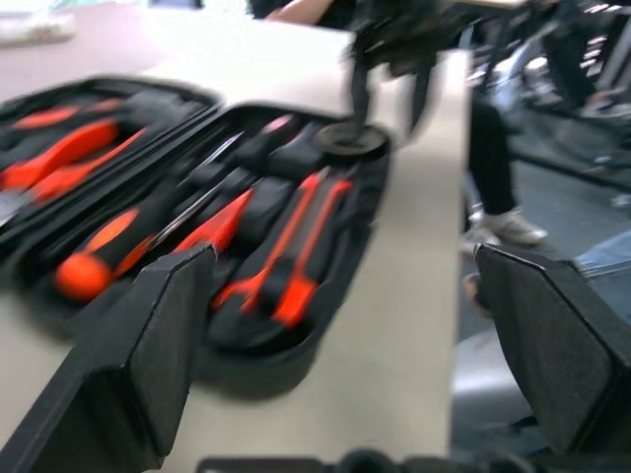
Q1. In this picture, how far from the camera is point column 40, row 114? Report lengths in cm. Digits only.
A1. 28.5

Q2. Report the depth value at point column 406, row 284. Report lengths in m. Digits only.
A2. 0.216

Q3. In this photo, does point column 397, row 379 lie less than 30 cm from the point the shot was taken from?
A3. Yes

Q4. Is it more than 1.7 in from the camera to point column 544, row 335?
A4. Yes

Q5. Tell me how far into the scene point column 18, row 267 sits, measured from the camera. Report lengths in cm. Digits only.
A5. 16.3

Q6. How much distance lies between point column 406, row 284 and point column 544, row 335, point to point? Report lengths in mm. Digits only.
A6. 142

